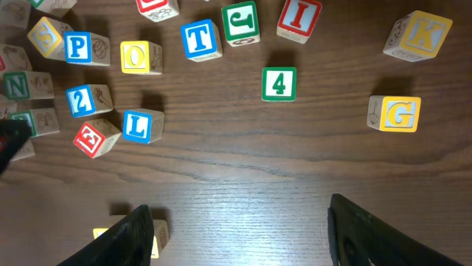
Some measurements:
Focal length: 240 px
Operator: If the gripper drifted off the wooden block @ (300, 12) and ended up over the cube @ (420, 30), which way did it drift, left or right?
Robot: right
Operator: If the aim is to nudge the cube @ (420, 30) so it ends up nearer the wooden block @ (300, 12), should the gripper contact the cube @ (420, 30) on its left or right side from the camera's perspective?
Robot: right
